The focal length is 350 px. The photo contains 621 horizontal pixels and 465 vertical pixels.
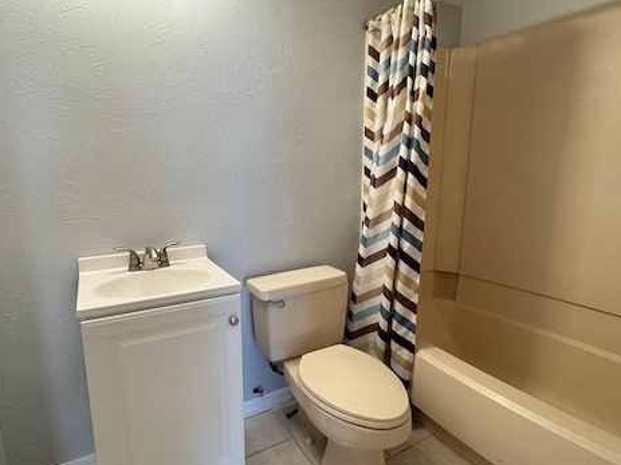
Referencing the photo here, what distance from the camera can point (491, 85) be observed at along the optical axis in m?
1.94

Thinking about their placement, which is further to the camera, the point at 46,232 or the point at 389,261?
the point at 389,261

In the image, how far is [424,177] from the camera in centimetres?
158

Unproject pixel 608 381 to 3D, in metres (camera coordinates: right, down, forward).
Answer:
(1.31, 0.66, 1.61)

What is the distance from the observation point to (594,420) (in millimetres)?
1641

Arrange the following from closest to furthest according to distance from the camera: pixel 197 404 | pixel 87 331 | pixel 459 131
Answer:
pixel 87 331, pixel 197 404, pixel 459 131

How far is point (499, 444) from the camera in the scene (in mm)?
1306

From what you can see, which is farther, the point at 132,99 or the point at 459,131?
the point at 459,131

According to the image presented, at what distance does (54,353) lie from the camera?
1256 millimetres

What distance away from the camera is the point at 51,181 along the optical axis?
3.82ft

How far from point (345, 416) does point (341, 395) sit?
8 centimetres

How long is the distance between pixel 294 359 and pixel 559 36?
75.4 inches

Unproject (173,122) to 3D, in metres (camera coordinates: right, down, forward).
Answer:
(-0.53, -0.42, 1.34)

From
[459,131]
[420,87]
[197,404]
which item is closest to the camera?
[197,404]

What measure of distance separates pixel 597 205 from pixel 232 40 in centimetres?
172

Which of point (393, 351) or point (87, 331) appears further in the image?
point (393, 351)

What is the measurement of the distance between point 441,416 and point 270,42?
1.76m

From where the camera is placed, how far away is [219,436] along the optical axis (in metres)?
1.20

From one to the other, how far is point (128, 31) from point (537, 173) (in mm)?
1900

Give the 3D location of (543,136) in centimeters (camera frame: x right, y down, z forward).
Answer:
(112, -47, 177)

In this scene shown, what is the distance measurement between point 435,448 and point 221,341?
116cm

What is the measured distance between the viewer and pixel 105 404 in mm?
987

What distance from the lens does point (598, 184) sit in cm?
161
